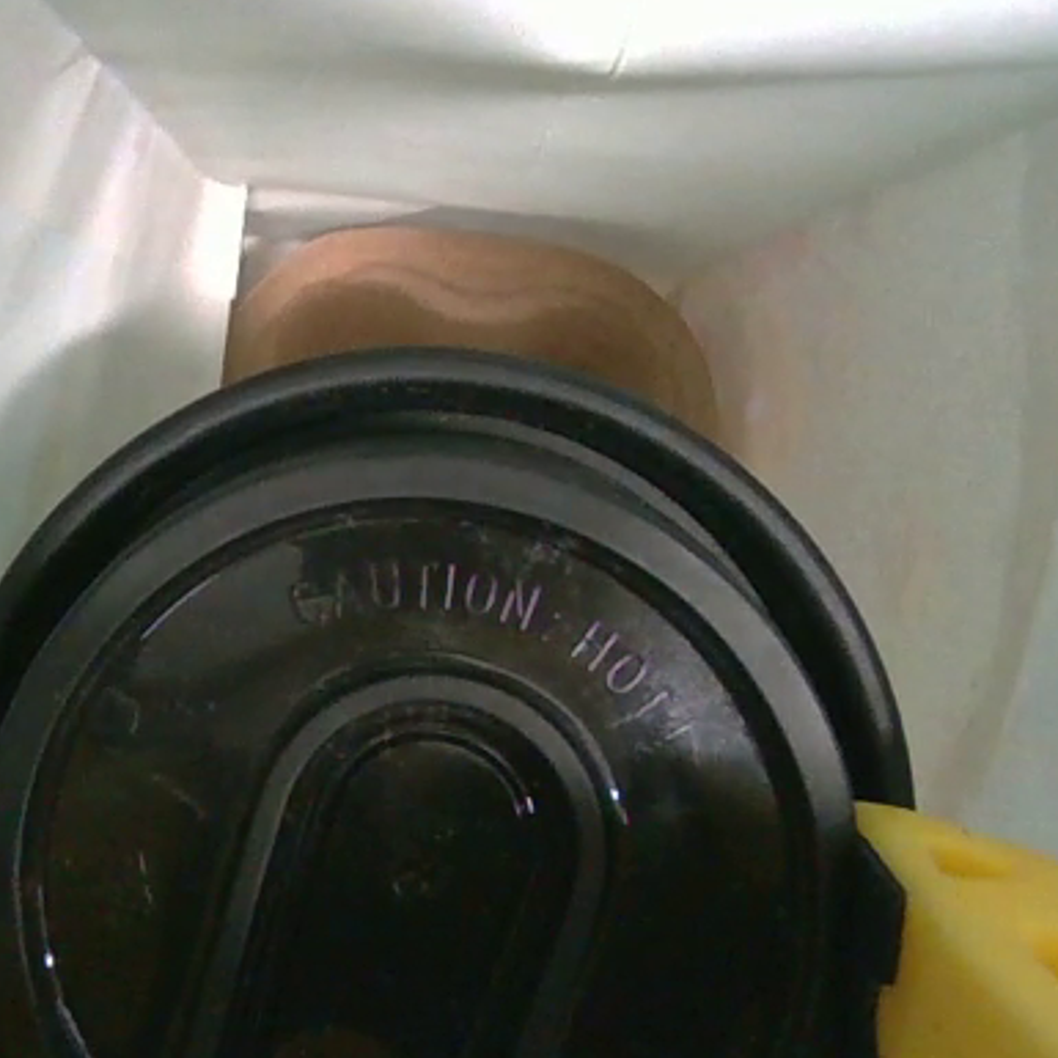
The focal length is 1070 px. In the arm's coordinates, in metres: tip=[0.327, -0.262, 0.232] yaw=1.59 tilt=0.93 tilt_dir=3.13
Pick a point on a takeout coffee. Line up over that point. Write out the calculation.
Takeout coffee: at (421, 779)
Going straight down, the gripper lands at: (410, 866)
Error right in the image ≈ 0.001 m
Error up in the image ≈ 0.005 m
Image right, in the arm's axes = (cos(yaw), sin(yaw)) = (cos(1.59), sin(1.59)) = (-0.019, 1.000)
Image up, in the arm's axes = (-sin(yaw), cos(yaw)) = (-1.000, -0.019)
Move = error right * image right + error up * image up = 0.001 * (-0.019, 1.000) + 0.005 * (-1.000, -0.019) = (-0.005, 0.001) m
Target = tip + move = (0.327, -0.262) + (-0.005, 0.001) = (0.322, -0.261) m
Distance to move = sqrt((-0.005)^2 + 0.001^2) = 0.005 m
Lined up before the move (within 0.02 m)? 0.005 < 0.02, so yes
